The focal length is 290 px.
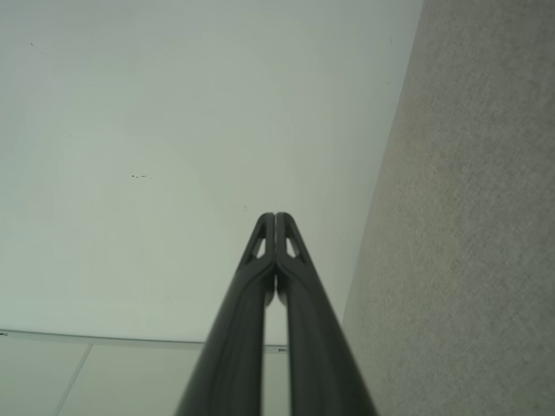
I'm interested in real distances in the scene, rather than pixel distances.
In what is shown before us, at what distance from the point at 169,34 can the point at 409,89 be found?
41.9 centimetres

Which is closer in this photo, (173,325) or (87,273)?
(87,273)

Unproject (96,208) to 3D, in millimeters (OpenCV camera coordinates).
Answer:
(-477, 0, 727)

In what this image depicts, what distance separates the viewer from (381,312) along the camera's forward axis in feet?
1.232

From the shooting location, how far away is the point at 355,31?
1.550ft

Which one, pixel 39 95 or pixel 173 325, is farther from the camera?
pixel 173 325

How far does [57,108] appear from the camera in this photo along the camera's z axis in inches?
22.39

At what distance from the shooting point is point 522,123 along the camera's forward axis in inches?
6.33

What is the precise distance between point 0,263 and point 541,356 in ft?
4.231

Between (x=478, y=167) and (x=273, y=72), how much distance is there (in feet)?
1.375

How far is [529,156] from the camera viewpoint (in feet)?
0.515

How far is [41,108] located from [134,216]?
31.4cm

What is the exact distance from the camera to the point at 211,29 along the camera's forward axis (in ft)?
1.572

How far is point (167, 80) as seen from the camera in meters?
0.532

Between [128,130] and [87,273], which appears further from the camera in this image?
[87,273]

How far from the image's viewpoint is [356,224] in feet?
2.386

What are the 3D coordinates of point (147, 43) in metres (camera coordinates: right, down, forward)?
(-0.235, -0.299, 0.494)

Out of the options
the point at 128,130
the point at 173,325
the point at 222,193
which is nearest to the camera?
the point at 128,130

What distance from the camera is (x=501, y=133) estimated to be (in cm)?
17.6

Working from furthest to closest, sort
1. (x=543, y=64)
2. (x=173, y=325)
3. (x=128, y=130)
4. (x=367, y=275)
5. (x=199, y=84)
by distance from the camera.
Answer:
(x=173, y=325), (x=128, y=130), (x=199, y=84), (x=367, y=275), (x=543, y=64)

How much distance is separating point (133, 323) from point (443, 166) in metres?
1.165

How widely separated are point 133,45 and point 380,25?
1.430ft

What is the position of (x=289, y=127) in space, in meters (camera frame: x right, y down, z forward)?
(0.025, -0.167, 0.579)
